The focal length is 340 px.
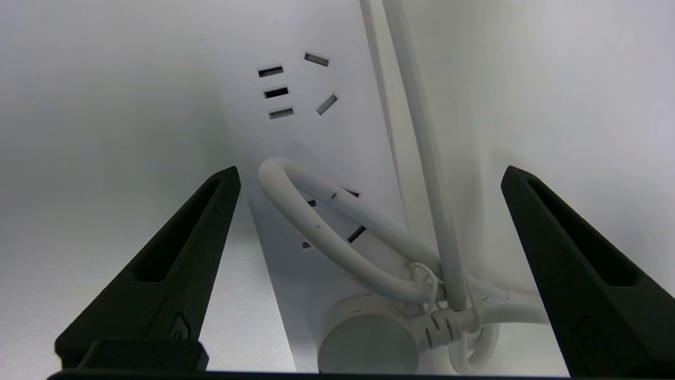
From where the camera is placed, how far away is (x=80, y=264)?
0.440 ft

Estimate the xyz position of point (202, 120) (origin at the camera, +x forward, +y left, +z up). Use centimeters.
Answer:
(13.2, 5.3, 2.8)

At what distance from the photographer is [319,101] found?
0.365 ft

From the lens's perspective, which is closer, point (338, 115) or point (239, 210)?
point (338, 115)

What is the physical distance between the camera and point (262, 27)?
0.108m

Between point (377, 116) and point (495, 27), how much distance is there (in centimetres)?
7.6

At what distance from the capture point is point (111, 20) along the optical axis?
0.405 feet

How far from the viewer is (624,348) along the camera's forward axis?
0.208 ft

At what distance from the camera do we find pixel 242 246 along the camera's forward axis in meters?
0.141

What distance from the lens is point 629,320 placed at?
6.4 cm

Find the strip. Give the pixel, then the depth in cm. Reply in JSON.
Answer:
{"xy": [311, 137], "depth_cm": 11.2}

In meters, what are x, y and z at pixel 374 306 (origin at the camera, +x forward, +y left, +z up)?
(0.108, -0.011, -0.036)

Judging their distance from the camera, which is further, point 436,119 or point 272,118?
point 436,119

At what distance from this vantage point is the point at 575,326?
7.8 centimetres

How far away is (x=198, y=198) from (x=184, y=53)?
0.211ft

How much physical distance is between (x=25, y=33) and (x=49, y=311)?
105 mm

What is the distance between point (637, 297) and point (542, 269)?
2.4 cm
